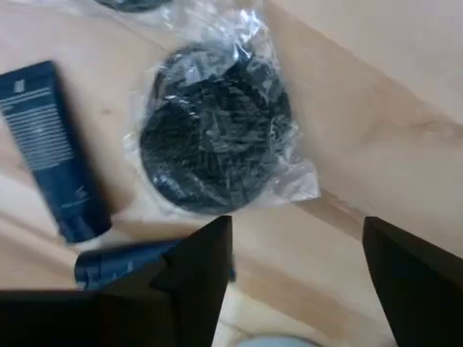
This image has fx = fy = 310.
- the dark blue tube at (27, 91) overall length: 10.1 centimetres.
- gripper opening for the dark blue tube at (27, 91): 3.1 centimetres.
